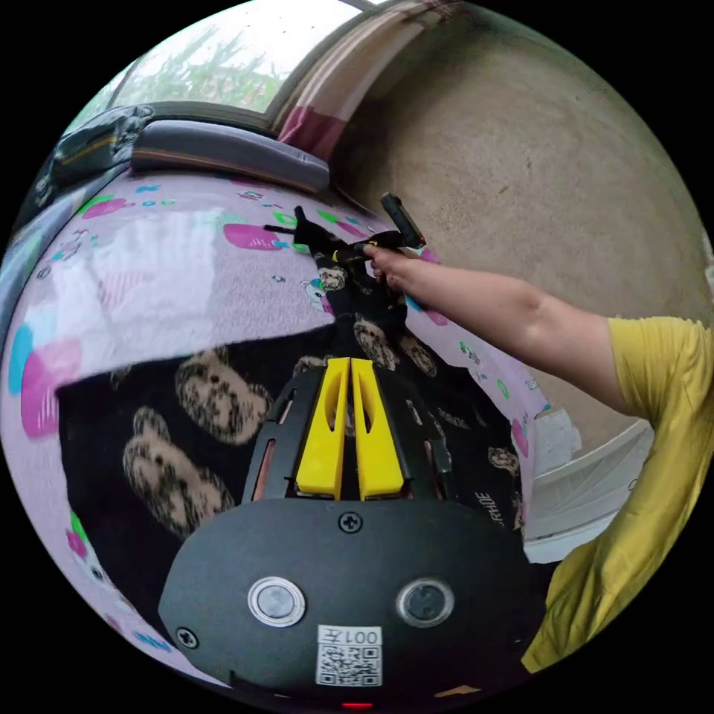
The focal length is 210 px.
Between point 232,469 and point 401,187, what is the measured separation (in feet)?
4.110

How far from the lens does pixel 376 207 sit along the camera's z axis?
0.973m

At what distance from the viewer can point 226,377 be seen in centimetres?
18.3

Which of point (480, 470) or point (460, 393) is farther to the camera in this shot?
point (460, 393)

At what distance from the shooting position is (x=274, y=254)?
0.360 metres

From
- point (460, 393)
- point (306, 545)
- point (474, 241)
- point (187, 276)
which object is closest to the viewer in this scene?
point (306, 545)

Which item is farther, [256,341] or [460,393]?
[460,393]

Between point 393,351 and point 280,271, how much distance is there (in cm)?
25.0

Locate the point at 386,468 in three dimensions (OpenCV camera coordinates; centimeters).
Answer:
(0.9, 3.7, 6.7)

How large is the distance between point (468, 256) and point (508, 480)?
0.836 metres

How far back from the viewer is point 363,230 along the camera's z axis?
83.0 centimetres

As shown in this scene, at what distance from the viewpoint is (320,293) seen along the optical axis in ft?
1.189

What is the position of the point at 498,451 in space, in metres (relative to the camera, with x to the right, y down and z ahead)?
(0.277, 0.178, 0.343)

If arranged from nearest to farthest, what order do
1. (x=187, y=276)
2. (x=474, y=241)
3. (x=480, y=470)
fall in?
1. (x=187, y=276)
2. (x=480, y=470)
3. (x=474, y=241)

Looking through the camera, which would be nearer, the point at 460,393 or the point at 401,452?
the point at 401,452

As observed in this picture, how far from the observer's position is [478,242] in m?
0.706

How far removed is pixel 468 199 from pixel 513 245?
284 millimetres

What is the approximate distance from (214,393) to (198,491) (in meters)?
0.090

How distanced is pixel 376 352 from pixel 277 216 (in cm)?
49.6

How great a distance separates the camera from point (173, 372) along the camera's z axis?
15.0 cm

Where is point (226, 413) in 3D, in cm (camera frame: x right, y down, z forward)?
(-12.5, 4.7, 16.6)

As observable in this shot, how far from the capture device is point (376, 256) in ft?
1.181

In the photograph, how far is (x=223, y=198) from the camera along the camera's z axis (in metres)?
0.398
